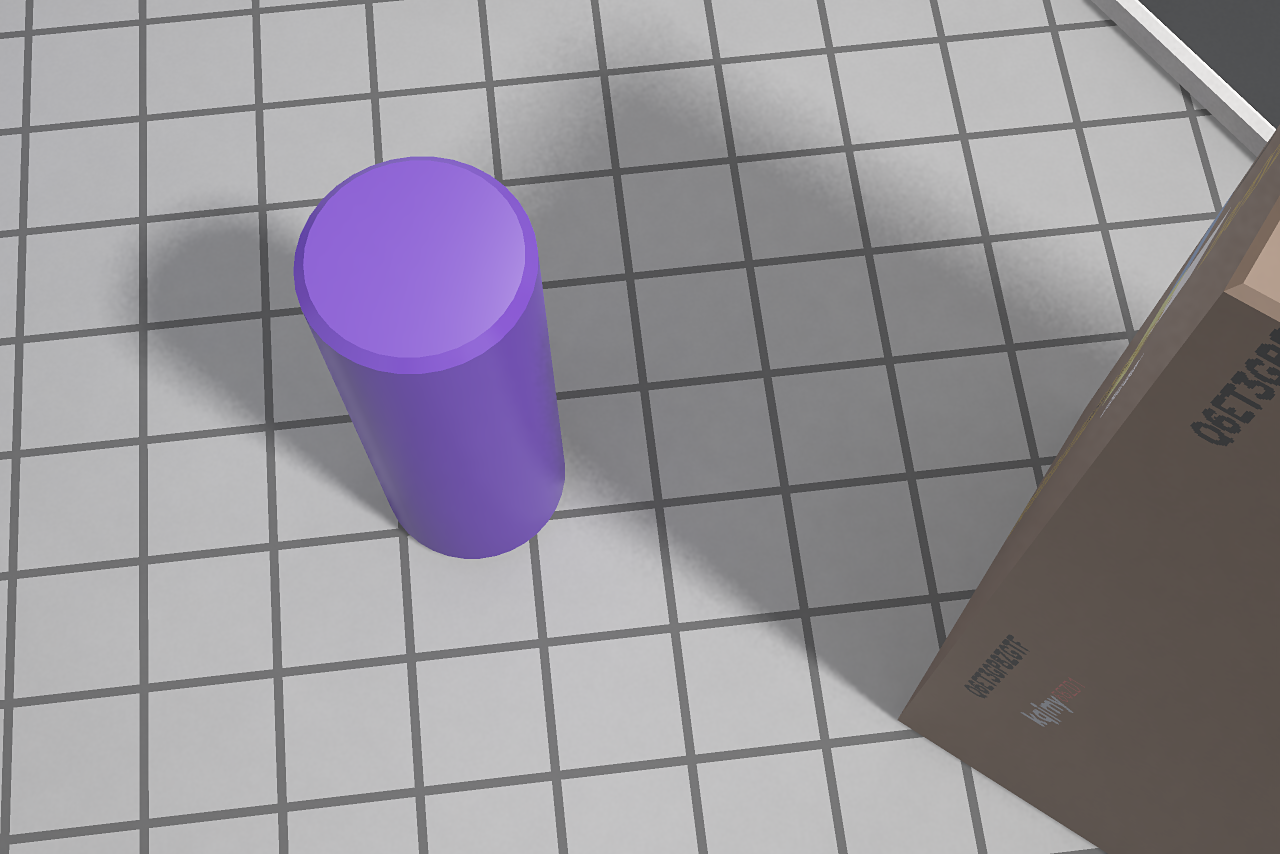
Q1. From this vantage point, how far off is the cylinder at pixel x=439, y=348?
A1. 187 mm.

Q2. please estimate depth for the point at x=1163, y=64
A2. 290 mm.

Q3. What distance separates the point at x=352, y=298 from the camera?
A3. 189 mm.

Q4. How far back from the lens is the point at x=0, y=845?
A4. 241 mm.

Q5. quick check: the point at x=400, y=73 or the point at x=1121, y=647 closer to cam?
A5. The point at x=1121, y=647.

